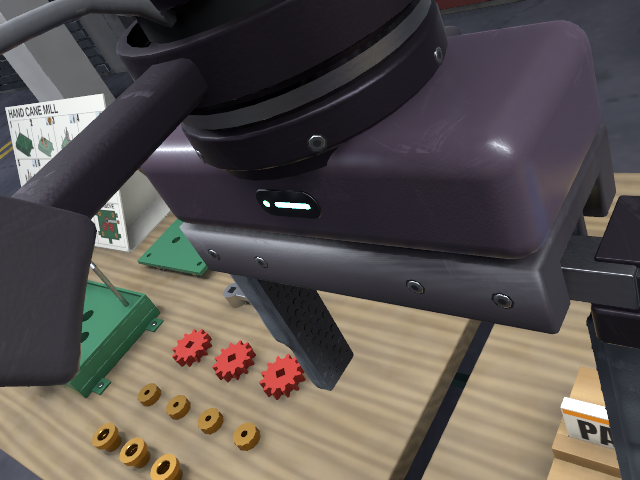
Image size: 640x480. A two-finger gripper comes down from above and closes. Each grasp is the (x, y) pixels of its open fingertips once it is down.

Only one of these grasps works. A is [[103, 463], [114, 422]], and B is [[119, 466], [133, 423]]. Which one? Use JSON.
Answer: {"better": "A", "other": "slips"}

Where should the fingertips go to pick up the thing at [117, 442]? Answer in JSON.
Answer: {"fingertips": [[95, 459], [127, 424]]}

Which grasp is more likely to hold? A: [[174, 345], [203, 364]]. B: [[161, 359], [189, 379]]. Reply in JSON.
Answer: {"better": "A", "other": "slips"}

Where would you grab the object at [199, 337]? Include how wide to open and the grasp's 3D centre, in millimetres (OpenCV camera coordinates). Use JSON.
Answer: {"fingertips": [[171, 368], [215, 331]], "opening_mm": 79, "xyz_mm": [-181, 158, 854]}

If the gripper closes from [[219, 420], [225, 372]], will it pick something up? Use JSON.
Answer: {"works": false, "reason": "finger_hits_object"}

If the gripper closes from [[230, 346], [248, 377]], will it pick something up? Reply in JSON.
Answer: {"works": true}

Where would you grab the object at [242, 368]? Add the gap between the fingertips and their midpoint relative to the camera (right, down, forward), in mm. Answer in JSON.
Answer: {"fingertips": [[211, 383], [259, 343]], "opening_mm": 82, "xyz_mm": [-113, 166, 797]}

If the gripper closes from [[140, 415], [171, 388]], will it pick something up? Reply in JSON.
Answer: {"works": false, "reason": "slips"}

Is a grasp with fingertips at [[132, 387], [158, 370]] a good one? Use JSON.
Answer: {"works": false, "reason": "misses"}

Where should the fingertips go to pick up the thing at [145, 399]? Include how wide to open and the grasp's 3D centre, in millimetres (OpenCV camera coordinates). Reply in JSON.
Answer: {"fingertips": [[136, 410], [165, 382]], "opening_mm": 52, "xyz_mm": [-232, 215, 817]}

